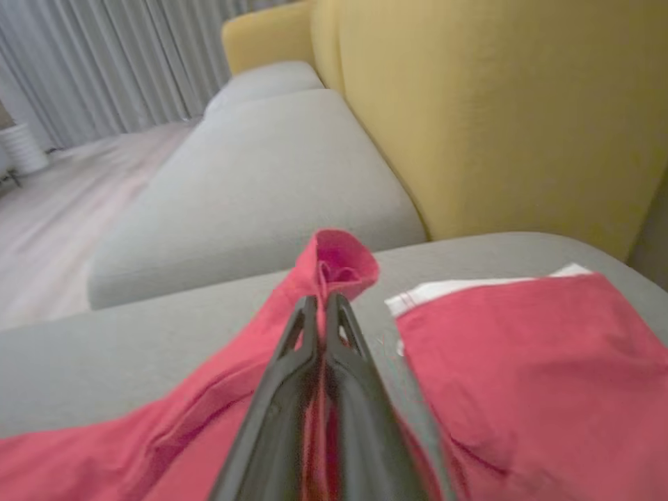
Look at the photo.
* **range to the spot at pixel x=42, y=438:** 7.9 in.
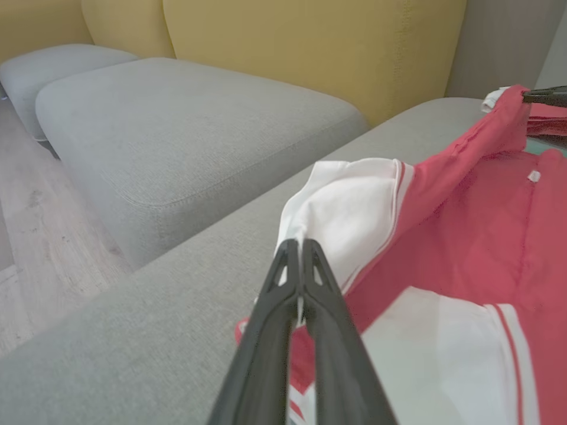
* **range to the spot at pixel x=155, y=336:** 8.7 in.
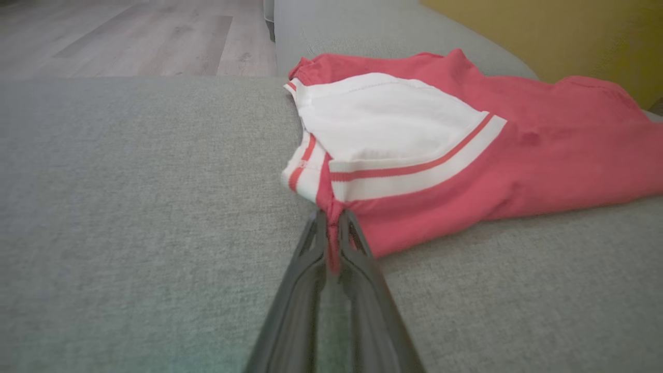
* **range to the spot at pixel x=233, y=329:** 3.4 in.
